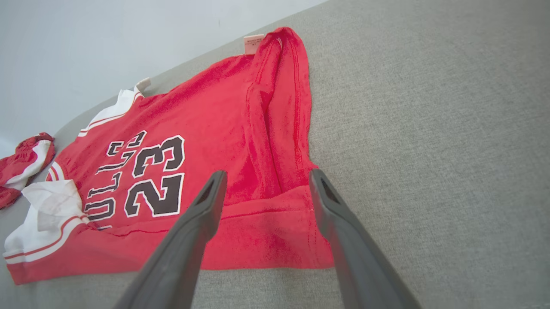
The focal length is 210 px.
The spot at x=401, y=159 appears at a camera distance of 15.7 cm.
The distance between the lens and the spot at x=421, y=285 is 12.1 cm.
The camera's distance to the spot at x=392, y=174 comes out to 15.5 cm.
The camera's distance to the spot at x=204, y=64 comes out to 37.7 cm.
Of the spot at x=92, y=142 and the spot at x=85, y=268, the one with the larger depth is the spot at x=92, y=142.
The range from the camera to the spot at x=290, y=243 is 15.5 cm.
